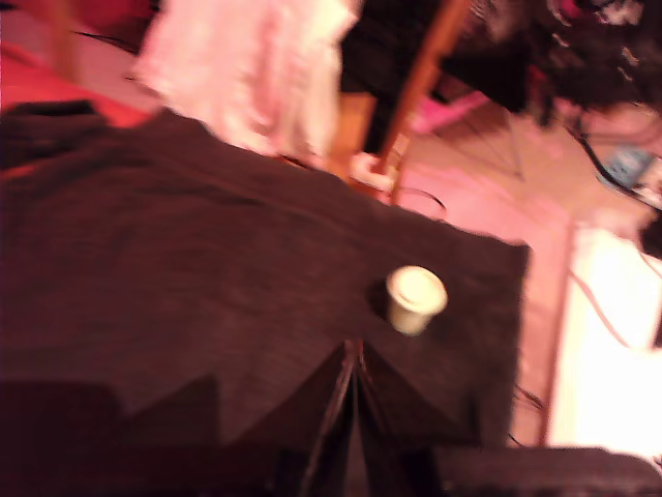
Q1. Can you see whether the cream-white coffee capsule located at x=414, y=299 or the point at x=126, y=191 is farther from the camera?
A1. the point at x=126, y=191

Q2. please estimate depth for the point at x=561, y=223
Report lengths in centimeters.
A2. 164.0 centimeters

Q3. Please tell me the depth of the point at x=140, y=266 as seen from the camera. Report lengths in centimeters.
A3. 35.0 centimeters

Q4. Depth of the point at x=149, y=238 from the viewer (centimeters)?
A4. 37.2 centimeters

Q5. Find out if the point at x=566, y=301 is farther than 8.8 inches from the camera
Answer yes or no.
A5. yes

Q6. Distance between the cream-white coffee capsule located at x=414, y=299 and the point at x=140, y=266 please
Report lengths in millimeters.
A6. 203 millimeters

